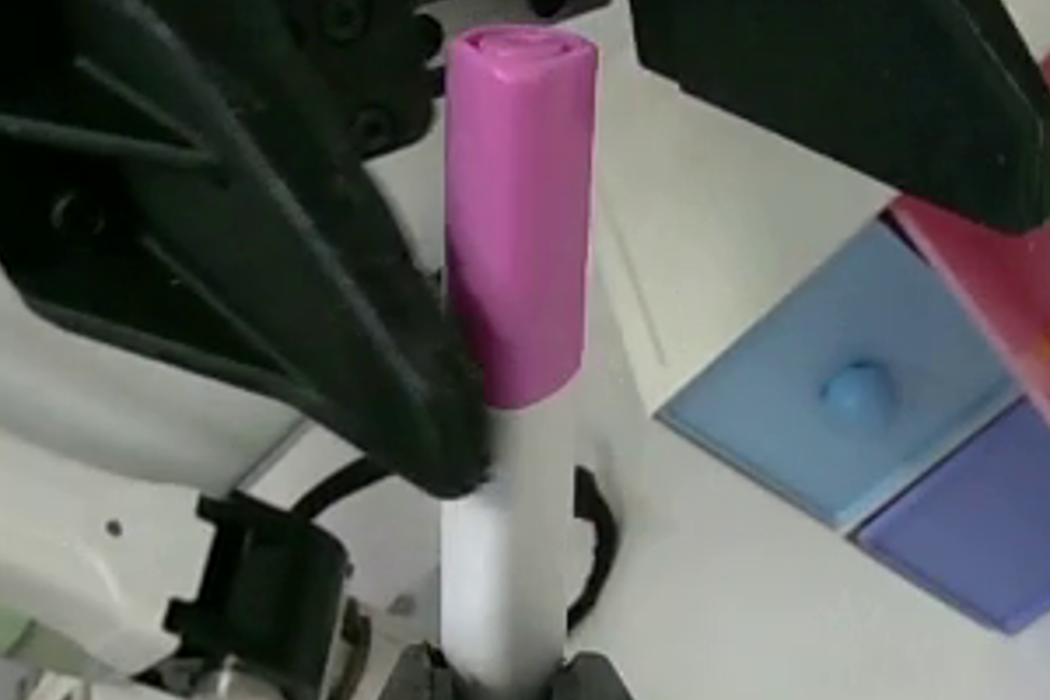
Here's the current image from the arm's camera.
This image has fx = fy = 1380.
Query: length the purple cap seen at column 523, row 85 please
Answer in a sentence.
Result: The actual length of the purple cap seen at column 523, row 85 is close to 33 millimetres.
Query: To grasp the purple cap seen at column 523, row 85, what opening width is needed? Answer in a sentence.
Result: A grasp on the purple cap seen at column 523, row 85 requires a jaw opening of about 12 millimetres.
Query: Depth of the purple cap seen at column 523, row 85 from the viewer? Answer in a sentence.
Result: The purple cap seen at column 523, row 85 has a depth from the camera of 107 millimetres.
